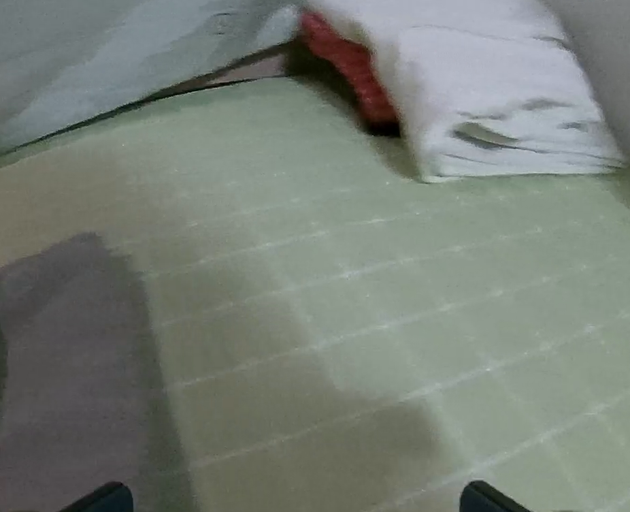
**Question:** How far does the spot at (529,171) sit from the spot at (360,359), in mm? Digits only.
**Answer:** 264

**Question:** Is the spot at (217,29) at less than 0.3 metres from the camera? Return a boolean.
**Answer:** False

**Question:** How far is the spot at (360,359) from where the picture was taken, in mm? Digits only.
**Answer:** 250

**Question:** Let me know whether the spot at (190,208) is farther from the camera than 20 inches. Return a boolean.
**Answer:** False

